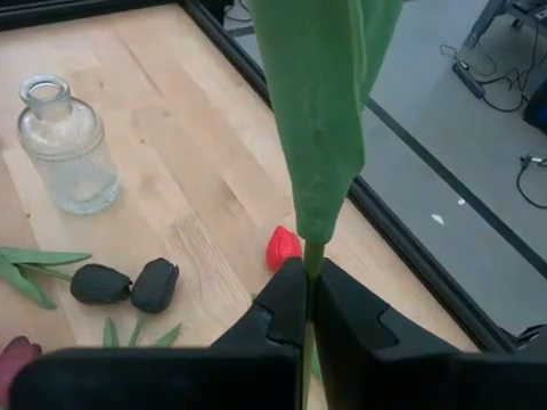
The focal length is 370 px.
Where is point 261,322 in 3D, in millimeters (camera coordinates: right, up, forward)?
(-2, -21, 65)

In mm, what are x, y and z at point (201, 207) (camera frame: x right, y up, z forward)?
(-75, -3, 381)

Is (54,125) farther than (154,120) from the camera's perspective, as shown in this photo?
No

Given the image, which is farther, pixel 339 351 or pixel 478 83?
pixel 478 83

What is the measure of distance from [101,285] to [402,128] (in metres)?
1.82

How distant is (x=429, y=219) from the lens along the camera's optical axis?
1560 mm

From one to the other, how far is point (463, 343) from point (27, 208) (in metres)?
0.43

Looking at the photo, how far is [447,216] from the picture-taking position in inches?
62.40

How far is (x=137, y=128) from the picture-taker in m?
0.43

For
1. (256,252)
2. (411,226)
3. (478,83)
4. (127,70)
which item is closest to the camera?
(256,252)

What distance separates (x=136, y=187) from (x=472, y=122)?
206.8 cm

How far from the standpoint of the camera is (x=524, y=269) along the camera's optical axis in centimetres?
149.4

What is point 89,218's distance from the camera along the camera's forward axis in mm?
354

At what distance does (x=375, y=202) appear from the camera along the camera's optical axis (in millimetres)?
401

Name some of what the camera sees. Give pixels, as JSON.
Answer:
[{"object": "clear vase", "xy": [67, 145]}]

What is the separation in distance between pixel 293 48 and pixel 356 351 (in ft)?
0.18

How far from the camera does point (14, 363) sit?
0.25m

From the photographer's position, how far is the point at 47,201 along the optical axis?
357 mm
